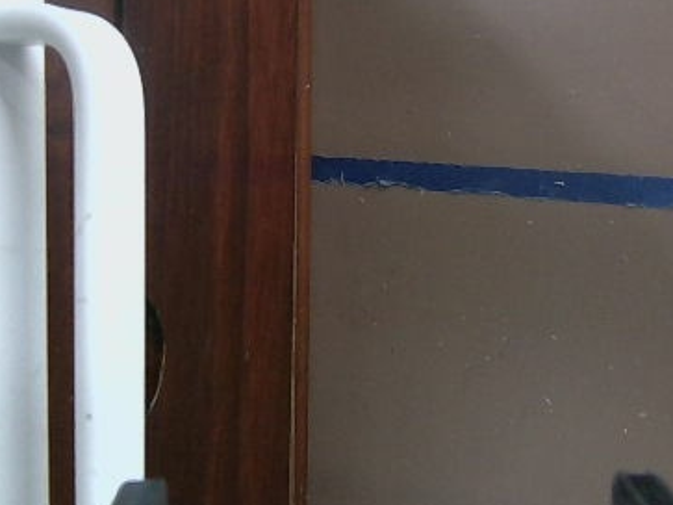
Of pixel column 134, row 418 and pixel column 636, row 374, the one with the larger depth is pixel column 636, row 374.
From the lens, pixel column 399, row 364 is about 12 inches away.
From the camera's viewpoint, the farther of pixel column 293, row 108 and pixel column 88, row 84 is pixel column 293, row 108.
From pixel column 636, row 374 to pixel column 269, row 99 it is 6 inches.
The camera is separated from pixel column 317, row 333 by 13 inches.
